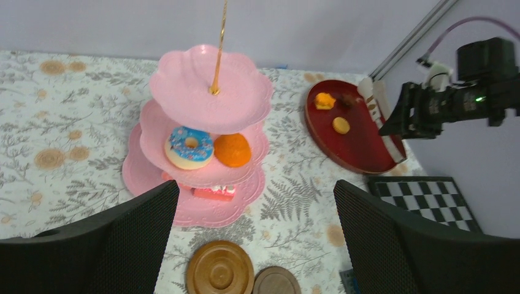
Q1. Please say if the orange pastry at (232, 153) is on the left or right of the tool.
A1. Left, judging by the image.

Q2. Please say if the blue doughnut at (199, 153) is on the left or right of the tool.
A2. Left, judging by the image.

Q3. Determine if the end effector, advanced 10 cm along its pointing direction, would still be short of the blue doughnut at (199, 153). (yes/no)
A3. Yes.

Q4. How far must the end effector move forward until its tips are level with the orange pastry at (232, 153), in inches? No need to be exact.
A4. 7 in ahead.

